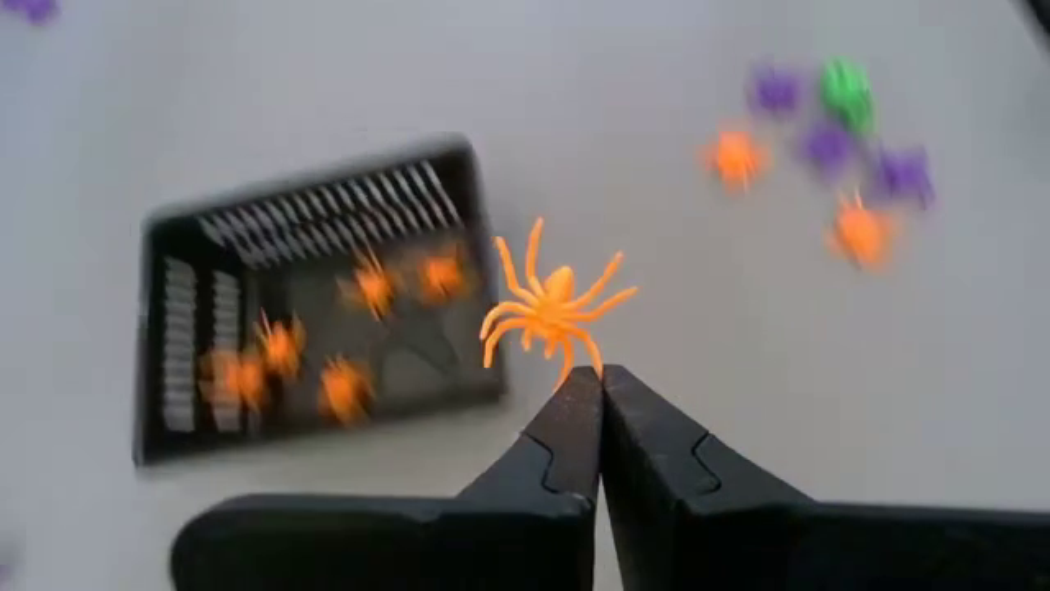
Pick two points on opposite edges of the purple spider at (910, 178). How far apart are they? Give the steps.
Real size ≈ 2.3 cm
Opposite edges: (876, 180), (929, 177)
Apparent size = √((929 - 876)² + (180 - 177)²) = 53 px
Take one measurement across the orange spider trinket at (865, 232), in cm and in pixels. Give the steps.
Real size ≈ 2.6 cm
Opposite edges: (837, 216), (890, 246)
Apparent size = √((890 - 837)² + (246 - 216)²) = 61 px
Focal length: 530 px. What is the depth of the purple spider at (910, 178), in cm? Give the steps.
Distance = focal length × real size / apparent size = 530 × 2.3 / 53 = 23.0 cm
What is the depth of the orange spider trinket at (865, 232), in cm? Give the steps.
Distance = focal length × real size / apparent size = 530 × 2.6 / 61 = 22.6 cm
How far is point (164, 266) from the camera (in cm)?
23.7
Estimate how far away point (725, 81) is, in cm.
26.5
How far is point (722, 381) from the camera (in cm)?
23.4
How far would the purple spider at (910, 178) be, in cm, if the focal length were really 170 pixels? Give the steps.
Distance = focal length × real size / apparent size = 170 × 2.3 / 53 = 7.4 cm
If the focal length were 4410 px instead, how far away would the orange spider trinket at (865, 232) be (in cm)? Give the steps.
Distance = focal length × real size / apparent size = 4410 × 2.6 / 61 = 188.0 cm
